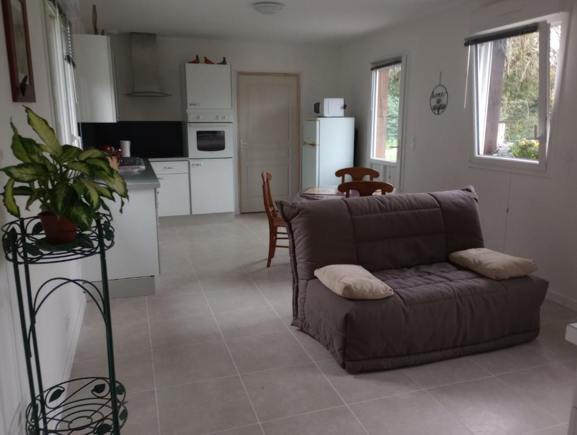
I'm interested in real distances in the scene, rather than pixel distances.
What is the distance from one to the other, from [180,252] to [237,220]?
176 centimetres

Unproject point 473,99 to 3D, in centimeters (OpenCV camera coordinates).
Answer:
(172, -110, 438)

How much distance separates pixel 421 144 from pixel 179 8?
2927 millimetres

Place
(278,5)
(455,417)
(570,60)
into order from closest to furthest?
(455,417), (570,60), (278,5)

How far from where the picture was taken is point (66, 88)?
12.2ft

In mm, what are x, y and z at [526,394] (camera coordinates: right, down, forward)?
(1244, 925, 2467)

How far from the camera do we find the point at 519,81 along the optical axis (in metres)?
3.99

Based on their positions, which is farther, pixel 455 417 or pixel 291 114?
pixel 291 114

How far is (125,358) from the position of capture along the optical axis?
2840mm

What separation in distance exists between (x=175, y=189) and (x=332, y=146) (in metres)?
2.18

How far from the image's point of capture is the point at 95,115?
4.46m

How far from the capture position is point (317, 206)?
300 cm

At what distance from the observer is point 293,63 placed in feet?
22.8

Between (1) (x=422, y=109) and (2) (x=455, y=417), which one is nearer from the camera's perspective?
(2) (x=455, y=417)

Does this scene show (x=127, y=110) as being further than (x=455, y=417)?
Yes

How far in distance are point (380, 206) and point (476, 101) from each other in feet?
6.38

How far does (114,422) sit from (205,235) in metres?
4.23

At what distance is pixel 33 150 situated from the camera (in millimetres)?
1487

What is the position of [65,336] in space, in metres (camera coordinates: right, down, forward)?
(-1.24, 0.66, 2.63)

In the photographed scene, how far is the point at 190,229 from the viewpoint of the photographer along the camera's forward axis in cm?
623

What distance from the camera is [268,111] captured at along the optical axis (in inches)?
275

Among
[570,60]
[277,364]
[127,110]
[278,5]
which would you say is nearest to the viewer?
[277,364]

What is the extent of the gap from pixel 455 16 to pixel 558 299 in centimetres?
281
